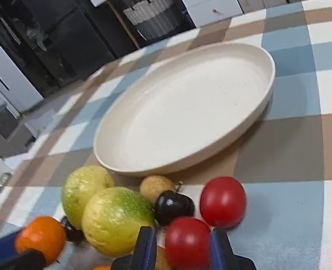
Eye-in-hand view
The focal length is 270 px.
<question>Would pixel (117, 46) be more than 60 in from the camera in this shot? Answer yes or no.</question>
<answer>Yes</answer>
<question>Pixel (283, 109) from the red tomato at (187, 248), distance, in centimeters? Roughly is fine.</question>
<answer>My estimate is 15 cm.</answer>
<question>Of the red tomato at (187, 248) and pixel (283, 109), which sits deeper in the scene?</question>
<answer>It's pixel (283, 109).</answer>
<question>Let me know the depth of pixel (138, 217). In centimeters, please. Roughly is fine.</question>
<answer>16 cm or so.</answer>
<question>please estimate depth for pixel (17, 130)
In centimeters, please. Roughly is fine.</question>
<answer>I'd say 173 cm.</answer>
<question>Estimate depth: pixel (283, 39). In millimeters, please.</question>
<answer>Estimated at 310 mm.</answer>
